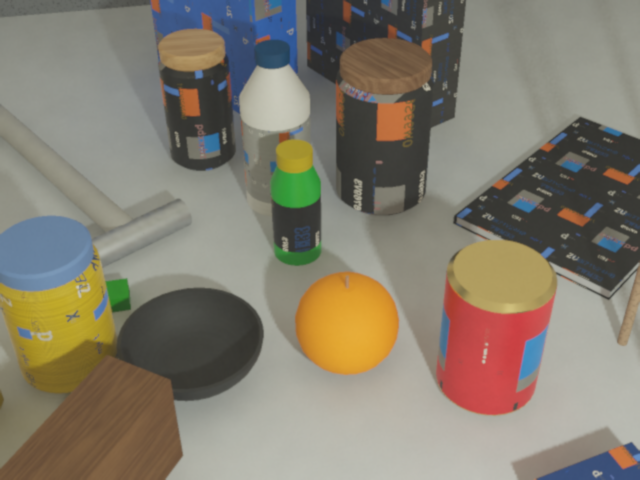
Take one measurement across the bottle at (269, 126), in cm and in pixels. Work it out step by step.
True size ≈ 5.9 cm
Edges: (242, 129), (309, 124)
Size in the image = sqrt((309 - 242)^2 + (129 - 124)^2) = 67 px
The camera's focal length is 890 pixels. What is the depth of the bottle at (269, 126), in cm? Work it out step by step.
Distance from the camera = focal length * true size / size in the image = 890 * 5.9 / 67 = 78.4 cm
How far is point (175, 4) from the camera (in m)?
0.977
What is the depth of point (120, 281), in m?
0.738
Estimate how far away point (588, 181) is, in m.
0.849
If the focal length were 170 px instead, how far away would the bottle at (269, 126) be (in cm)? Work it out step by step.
Distance from the camera = focal length * true size / size in the image = 170 * 5.9 / 67 = 15.0 cm
